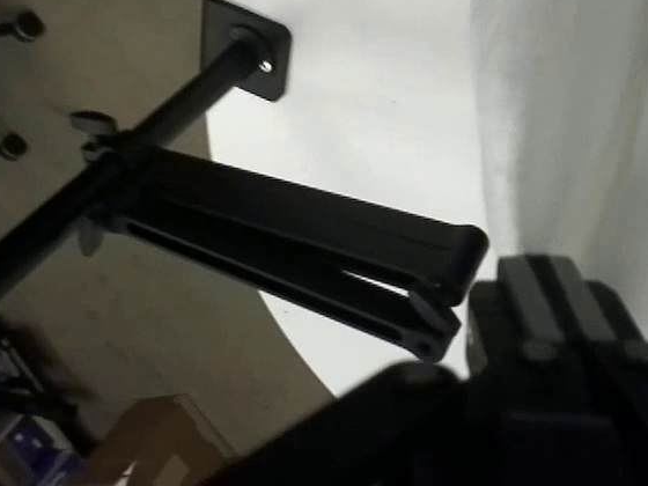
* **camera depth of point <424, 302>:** 20 inches.
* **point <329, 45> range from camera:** 29 inches.
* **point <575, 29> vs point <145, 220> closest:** Point <575, 29>.
